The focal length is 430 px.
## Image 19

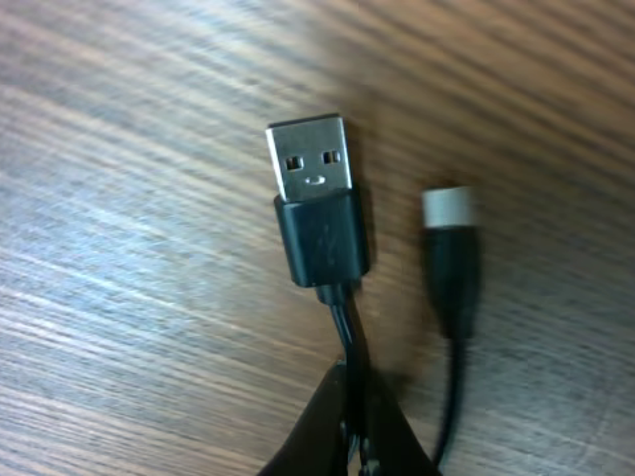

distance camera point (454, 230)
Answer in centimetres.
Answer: 7.9cm.
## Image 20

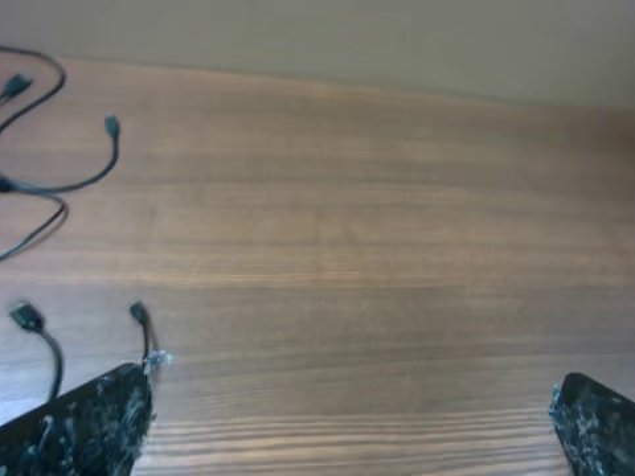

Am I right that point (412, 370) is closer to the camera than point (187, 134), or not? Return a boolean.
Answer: True
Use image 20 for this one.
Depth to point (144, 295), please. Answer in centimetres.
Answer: 38.5cm.
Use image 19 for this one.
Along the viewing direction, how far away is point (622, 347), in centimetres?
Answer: 8.7cm.
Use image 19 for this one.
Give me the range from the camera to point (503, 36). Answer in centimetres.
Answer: 6.9cm.
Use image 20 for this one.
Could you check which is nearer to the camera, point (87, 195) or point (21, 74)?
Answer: Point (87, 195).
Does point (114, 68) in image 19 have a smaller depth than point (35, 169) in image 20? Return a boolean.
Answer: True
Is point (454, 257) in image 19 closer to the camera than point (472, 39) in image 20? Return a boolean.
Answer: True
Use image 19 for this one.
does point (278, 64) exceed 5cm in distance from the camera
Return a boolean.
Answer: True
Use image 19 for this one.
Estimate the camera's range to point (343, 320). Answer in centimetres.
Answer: 8.9cm.
